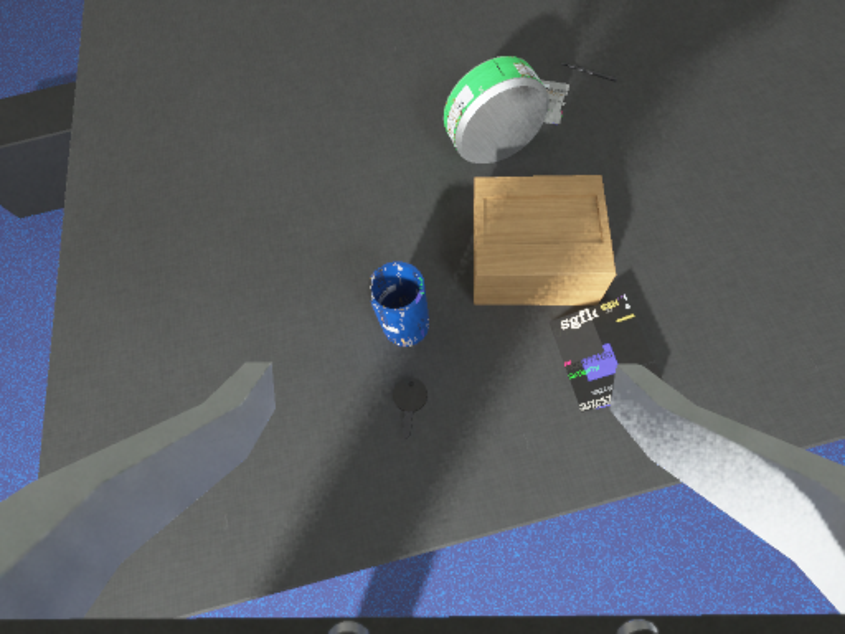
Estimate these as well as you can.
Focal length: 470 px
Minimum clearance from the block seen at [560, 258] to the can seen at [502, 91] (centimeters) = 4.4 centimetres
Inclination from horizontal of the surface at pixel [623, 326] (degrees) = 20°
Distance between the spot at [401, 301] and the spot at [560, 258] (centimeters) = 12.3 centimetres
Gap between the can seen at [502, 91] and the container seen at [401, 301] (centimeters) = 13.4 centimetres
